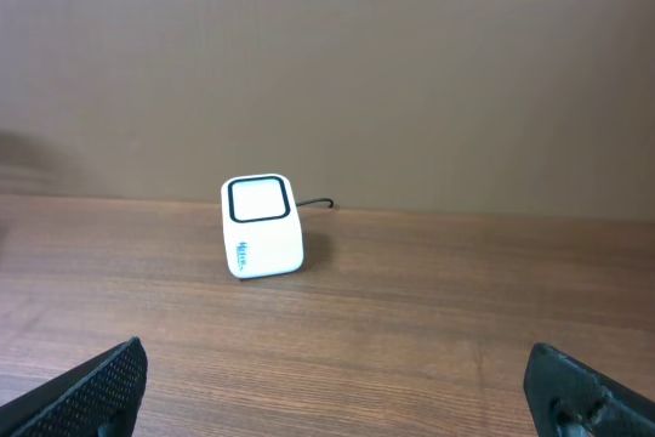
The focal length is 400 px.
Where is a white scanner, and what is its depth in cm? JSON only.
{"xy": [262, 228], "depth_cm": 46.3}
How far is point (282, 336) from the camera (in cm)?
38.4
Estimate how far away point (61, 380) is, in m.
0.070
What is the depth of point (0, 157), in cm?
71.8
